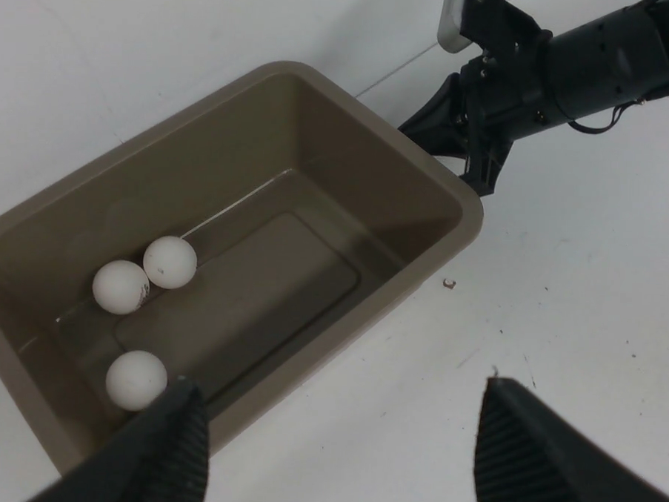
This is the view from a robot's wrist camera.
Quick one: depth of the spot at column 269, row 346 in centimetres? 48.6
Kindly provide the distance between the spot at column 557, row 10 and the spot at column 541, row 62. Give it in centimetres. 32.9
Which is closer to the camera if you compare the spot at column 330, row 361 and the spot at column 557, row 10? spot at column 330, row 361
ok so the spot at column 231, row 177 and the spot at column 541, row 62, which one is further away from the camera in this shot spot at column 231, row 177
How far from the spot at column 423, row 419 is the spot at column 231, row 177 in centimetres? 24.7
Depth to the spot at column 423, row 419, please. Give it in centimetres. 45.6
Work out how far the spot at column 56, row 350 is from the camera's viewpoint. Give it in centimetres. 47.8
